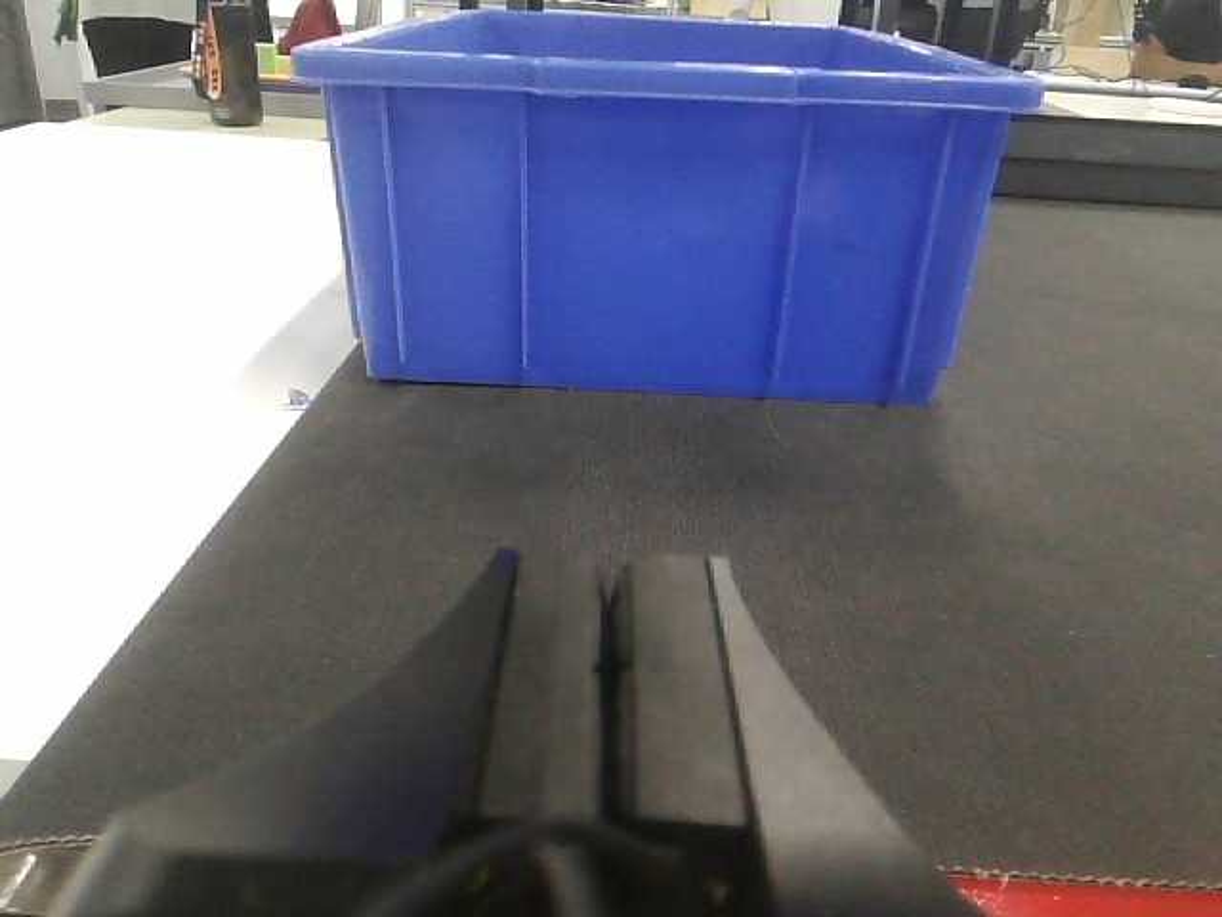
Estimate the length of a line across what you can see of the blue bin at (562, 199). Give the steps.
True size ≈ 32.5 cm
Opposite edges: (334, 189), (986, 220)
Apparent size = √((986 - 334)² + (220 - 189)²) = 653 px
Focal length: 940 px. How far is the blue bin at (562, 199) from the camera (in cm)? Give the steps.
Distance = focal length · true size / apparent size = 940 · 32.5 / 653 = 46.8 cm
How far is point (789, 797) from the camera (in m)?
0.076
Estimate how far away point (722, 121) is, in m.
0.446
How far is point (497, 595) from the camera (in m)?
0.107
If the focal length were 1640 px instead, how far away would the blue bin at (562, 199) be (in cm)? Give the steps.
Distance = focal length · true size / apparent size = 1640 · 32.5 / 653 = 81.6 cm
